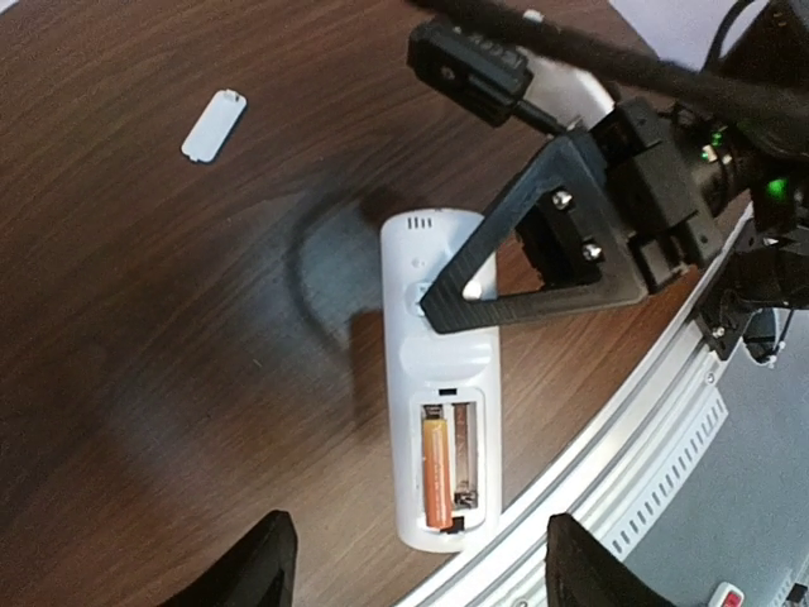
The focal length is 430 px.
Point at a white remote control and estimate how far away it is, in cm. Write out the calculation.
Location: (443, 376)
Endpoints: (389, 383), (500, 378)
Span in pixels = √((500 - 389)² + (383 - 378)²) = 111 px
Physical span ≈ 4.3 cm
Depth = focal length · physical span / span in pixels = 430 · 4.3 / 111 = 16.7 cm
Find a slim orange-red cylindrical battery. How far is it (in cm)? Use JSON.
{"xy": [436, 433], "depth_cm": 15.6}
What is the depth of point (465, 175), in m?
0.316
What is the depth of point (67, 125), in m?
0.245
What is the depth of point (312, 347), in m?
0.273
